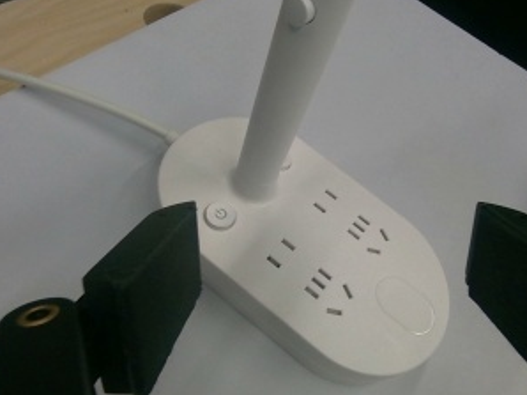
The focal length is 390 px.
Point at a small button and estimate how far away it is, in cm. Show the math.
Pixel: (404, 303)
Edges: (378, 283), (431, 327)
Apparent span = sqrt((431 - 378)^2 + (327 - 283)^2) = 69 px
Actual span ≈ 3.5 cm
Distance = focal length * actual span / apparent span = 390 * 3.5 / 69 = 19.8 cm
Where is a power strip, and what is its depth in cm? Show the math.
Pixel: (320, 264)
Edges: (170, 148), (431, 351)
Apparent span = sqrt((431 - 170)^2 + (351 - 148)^2) = 331 px
Actual span ≈ 17.4 cm
Distance = focal length * actual span / apparent span = 390 * 17.4 / 331 = 20.5 cm
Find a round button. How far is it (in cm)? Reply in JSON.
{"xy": [299, 6], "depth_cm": 11.8}
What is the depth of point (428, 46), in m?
0.405
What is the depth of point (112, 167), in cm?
22.8
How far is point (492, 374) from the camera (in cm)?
23.0
